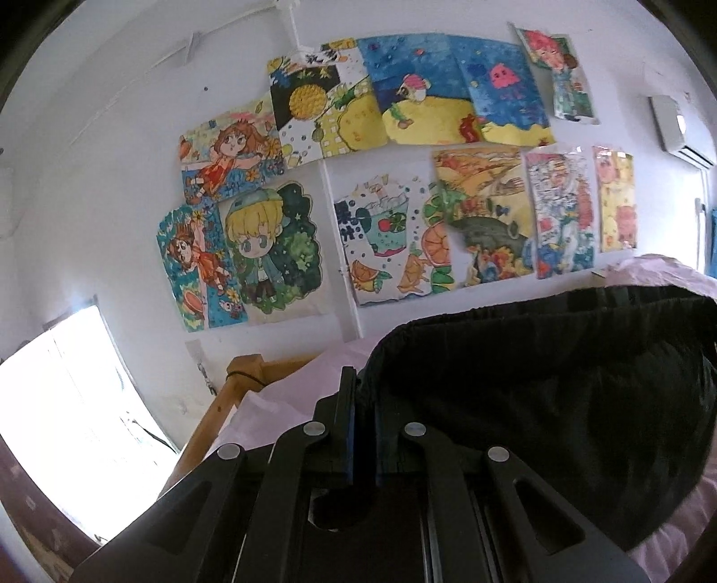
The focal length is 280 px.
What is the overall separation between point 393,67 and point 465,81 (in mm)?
190

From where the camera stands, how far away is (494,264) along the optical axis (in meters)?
0.671

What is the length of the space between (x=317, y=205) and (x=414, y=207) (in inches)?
9.06

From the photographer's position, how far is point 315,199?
608 millimetres

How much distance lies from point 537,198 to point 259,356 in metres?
0.881

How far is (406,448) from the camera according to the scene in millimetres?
67

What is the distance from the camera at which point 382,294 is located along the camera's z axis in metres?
0.686

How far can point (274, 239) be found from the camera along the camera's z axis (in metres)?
0.636

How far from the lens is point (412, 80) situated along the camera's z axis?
50.1cm

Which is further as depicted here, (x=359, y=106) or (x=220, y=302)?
(x=220, y=302)

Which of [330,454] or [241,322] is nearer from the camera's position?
[330,454]

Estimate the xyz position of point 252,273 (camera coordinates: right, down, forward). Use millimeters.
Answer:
(-277, -76, 662)

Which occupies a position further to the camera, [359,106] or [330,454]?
[359,106]

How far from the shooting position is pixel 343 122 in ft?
1.735

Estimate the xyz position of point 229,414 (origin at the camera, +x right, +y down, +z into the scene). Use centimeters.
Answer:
(-31.6, 26.5, 57.0)

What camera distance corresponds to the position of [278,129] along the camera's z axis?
0.529 meters

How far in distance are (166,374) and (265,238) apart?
2.091 ft

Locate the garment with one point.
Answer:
[560, 395]
